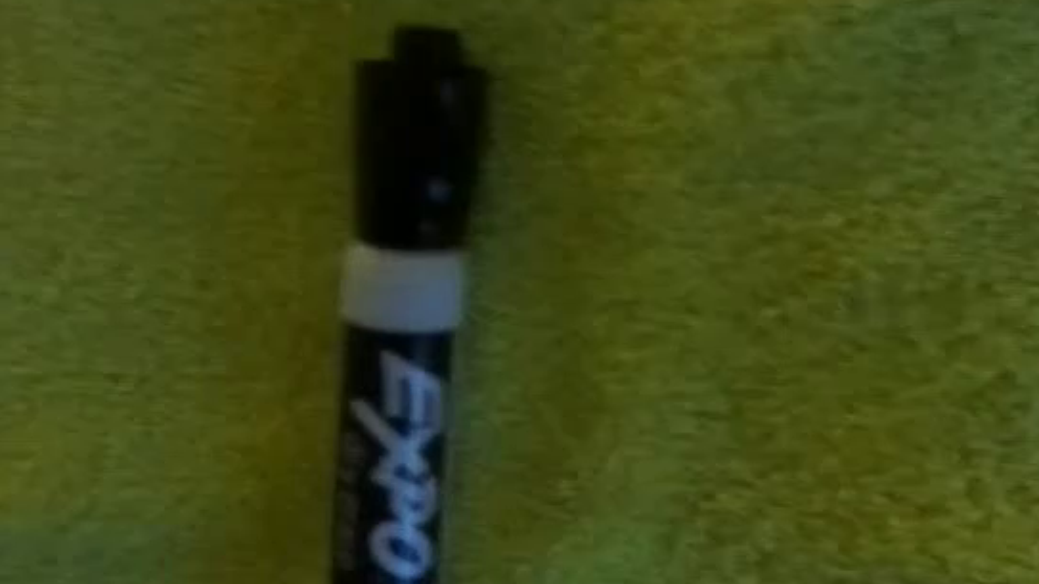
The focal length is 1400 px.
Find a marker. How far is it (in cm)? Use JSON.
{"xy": [418, 90], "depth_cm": 18.0}
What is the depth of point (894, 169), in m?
0.170
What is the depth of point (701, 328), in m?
0.186
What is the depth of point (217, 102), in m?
0.207
